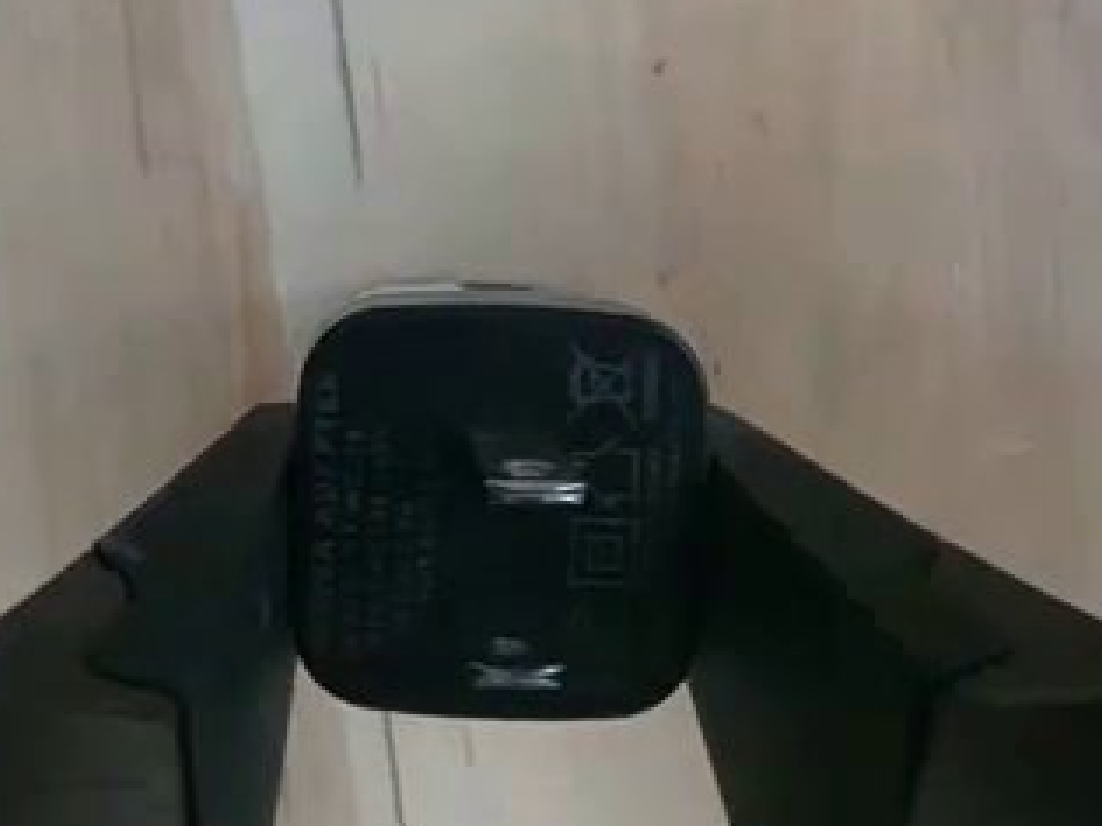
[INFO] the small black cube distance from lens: 0.087m.
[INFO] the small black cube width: 0.032m.
